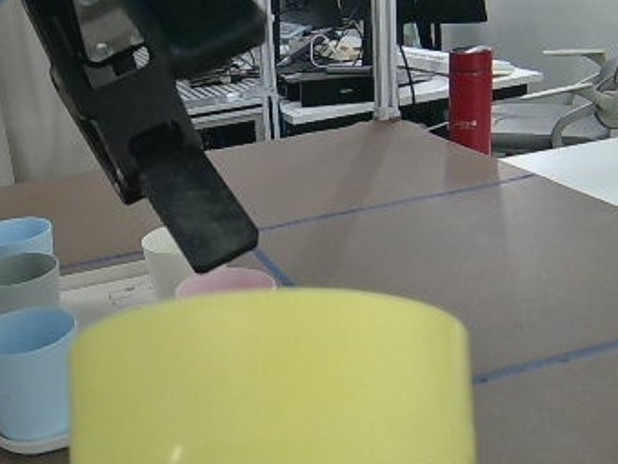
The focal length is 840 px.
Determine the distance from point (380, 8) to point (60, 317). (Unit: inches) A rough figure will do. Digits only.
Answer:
36
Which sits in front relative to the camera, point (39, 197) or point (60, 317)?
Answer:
point (60, 317)
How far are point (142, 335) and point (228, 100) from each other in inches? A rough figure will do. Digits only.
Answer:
77
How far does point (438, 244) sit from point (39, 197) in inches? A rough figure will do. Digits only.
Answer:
23
